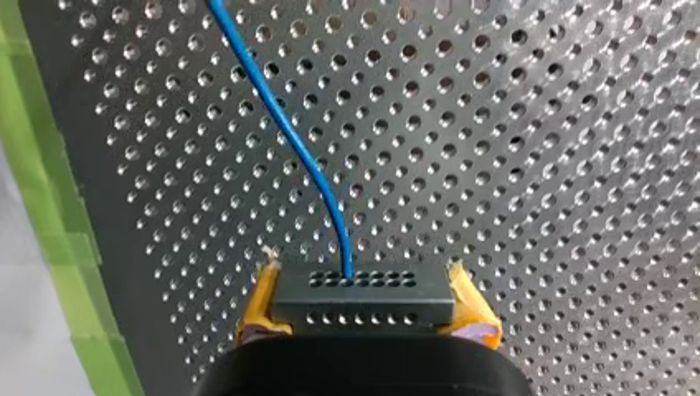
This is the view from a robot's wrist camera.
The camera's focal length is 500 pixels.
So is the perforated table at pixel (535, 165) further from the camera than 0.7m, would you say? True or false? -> False
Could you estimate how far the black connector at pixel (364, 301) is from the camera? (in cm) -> The camera sees the black connector at pixel (364, 301) at a depth of 10.8cm.
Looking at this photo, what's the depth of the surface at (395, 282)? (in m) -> From the viewpoint of this photo, the surface at (395, 282) is 0.115m away.
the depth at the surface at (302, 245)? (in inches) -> From where the picture was taken, the surface at (302, 245) is about 13.6in away.
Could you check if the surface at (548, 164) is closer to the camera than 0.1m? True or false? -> False
